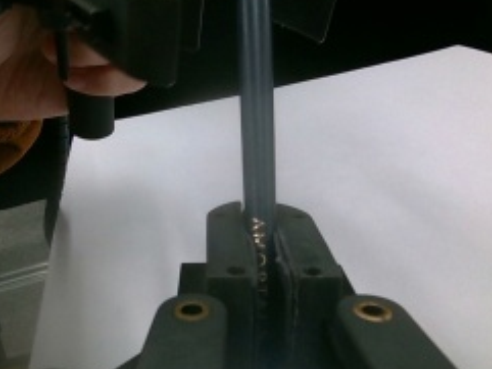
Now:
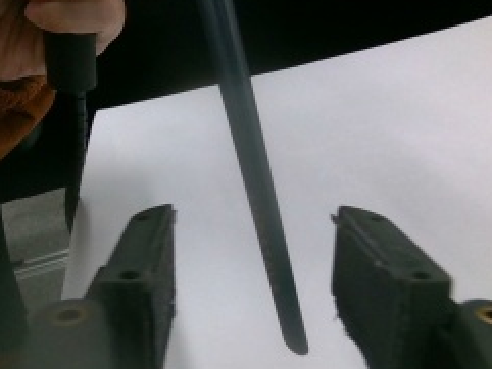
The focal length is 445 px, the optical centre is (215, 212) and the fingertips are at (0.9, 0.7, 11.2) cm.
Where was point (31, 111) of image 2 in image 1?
[19, 143]
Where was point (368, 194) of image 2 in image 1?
[342, 214]
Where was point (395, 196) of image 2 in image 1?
[364, 217]
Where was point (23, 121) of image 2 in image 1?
[10, 152]
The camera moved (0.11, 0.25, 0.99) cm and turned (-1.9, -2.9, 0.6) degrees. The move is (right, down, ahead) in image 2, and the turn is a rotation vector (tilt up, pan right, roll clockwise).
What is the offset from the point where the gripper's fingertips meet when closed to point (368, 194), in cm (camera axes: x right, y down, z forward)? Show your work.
Match in image 1: (342, 214)
Lens distortion: small
Corrected for the turn = (342, 214) rotated by (1.9, 2.9, -0.6) degrees = (367, 198)
Shift in y = 198 - 194 = 4 px, too small to triangulate
Depth by eye ≈ 29.5 cm
Right of the camera = (x - centre x) · depth / focal length = (368 - 215) · 29.5 / 445 = 10.1 cm
Down from the camera = (y - centre y) · depth / focal length = (194 - 212) · 29.5 / 445 = -1.2 cm
Offset = (right, down, depth) - fingertips = (10.1, -1.2, 29.5) - (0.9, 0.7, 11.2) = (9.2, -1.9, 18.3) cm
Is that point where the fingertips would close? no
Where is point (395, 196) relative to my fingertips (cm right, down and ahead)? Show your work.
Match in image 1: (364, 217)
Lens distortion: small
Corrected for the turn = (364, 217) rotated by (1.9, 2.9, -0.6) degrees = (390, 200)
Shift in x = 390 - 395 = -5 px, too small to triangulate
Depth by eye ≈ 28.9 cm
Right of the camera = (x - centre x) · depth / focal length = (395 - 215) · 28.9 / 445 = 11.7 cm
Down from the camera = (y - centre y) · depth / focal length = (196 - 212) · 28.9 / 445 = -1.0 cm
Offset = (right, down, depth) - fingertips = (11.7, -1.0, 28.9) - (0.9, 0.7, 11.2) = (10.8, -1.7, 17.7) cm
Is that point where the fingertips would close? no
